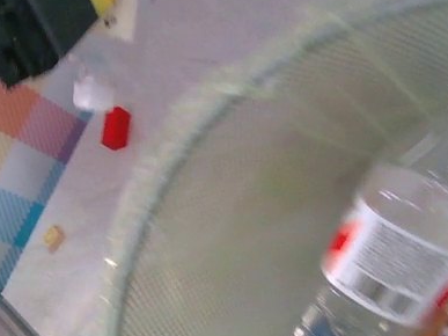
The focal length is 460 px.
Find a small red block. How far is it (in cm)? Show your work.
Pixel: (115, 126)
Endpoints: (113, 150), (118, 107)
Size in the image = √((118 − 113)² + (150 − 107)²) = 43 px
Actual size ≈ 6.7 cm
Distance from the camera = focal length × actual size / size in the image = 460 × 6.7 / 43 = 71.7 cm
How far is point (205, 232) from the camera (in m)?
0.255
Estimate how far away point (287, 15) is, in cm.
60.5
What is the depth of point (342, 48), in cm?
20.6
